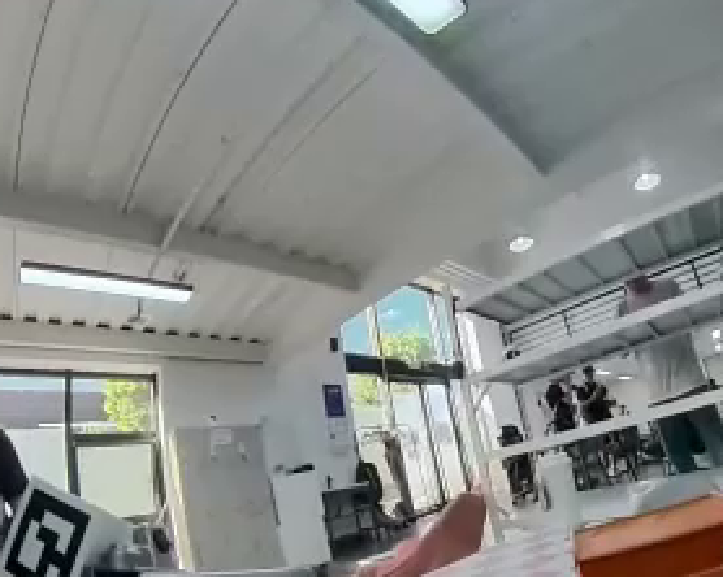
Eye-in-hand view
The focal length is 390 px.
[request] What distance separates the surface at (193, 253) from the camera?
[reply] I'd estimate 2903 mm.
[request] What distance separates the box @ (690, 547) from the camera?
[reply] I'd estimate 278 mm.
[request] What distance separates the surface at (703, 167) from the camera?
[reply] I'd estimate 4901 mm.
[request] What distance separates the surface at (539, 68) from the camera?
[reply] I'd estimate 1944 mm.
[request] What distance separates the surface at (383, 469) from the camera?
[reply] I'd estimate 5245 mm.
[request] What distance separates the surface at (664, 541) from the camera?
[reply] I'd estimate 296 mm.
